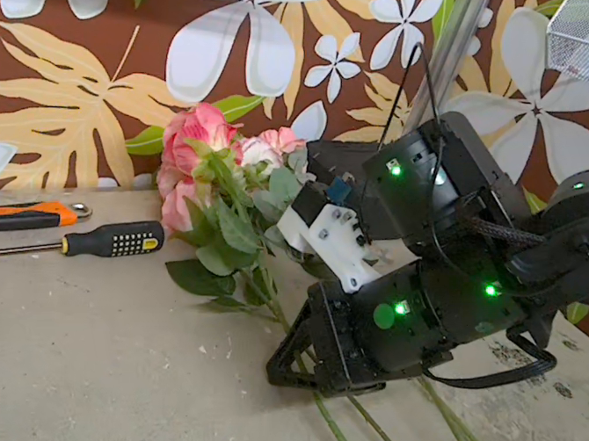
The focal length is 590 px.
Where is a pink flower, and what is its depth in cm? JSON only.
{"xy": [196, 124], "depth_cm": 58.2}
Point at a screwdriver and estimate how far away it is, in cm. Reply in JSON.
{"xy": [132, 237], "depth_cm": 54.1}
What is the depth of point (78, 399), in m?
0.399
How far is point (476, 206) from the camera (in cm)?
34.6
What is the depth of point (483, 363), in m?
0.582
